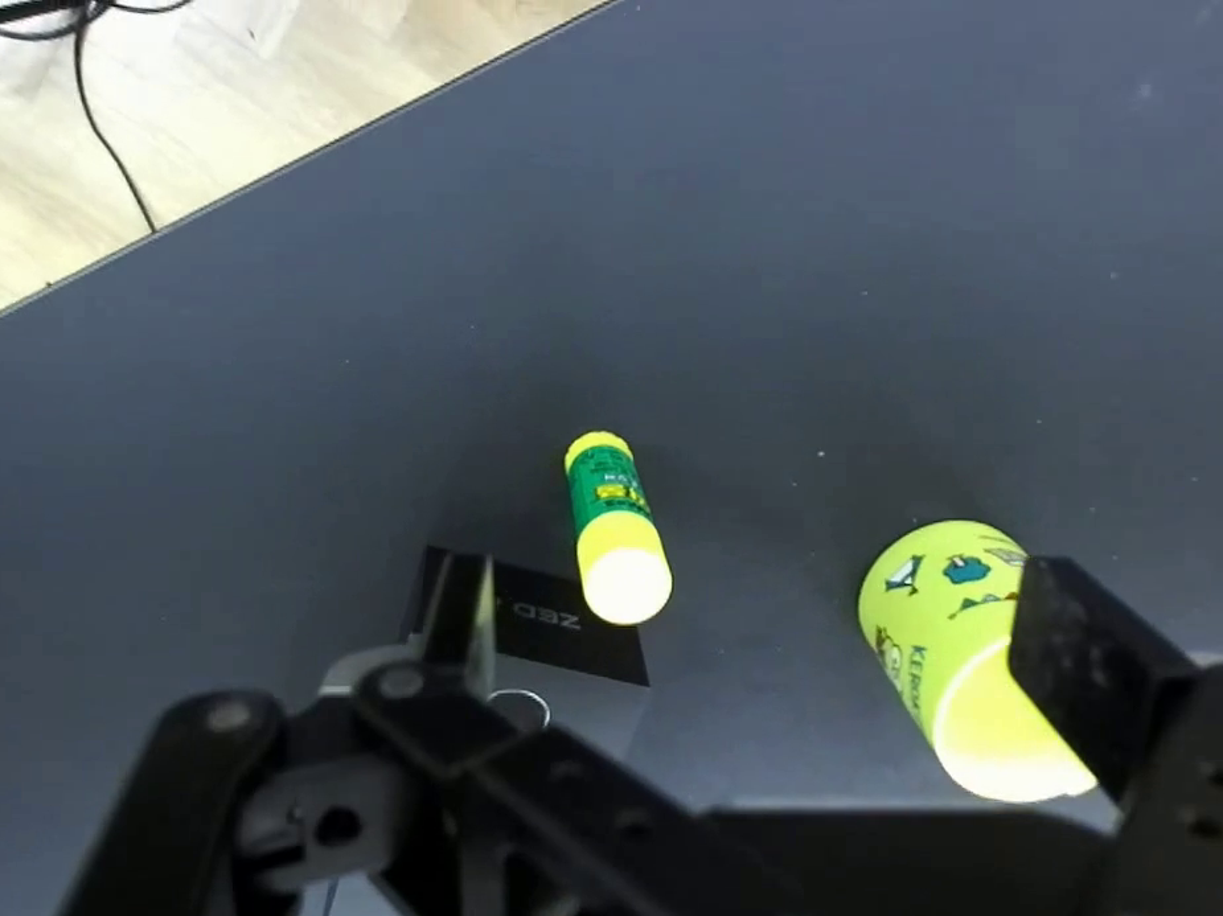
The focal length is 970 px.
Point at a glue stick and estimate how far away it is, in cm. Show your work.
Position in the image: (620, 550)
Edge pixels: (576, 535), (652, 521)
Apparent size = sqrt((652 - 576)^2 + (535 - 521)^2) = 77 px
True size: about 2.8 cm
Depth = focal length * true size / apparent size = 970 * 2.8 / 77 = 35.3 cm
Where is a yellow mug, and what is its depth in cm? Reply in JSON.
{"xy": [938, 592], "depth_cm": 42.0}
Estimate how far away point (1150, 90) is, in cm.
39.3
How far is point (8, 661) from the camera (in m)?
0.46
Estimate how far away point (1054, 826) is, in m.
0.10
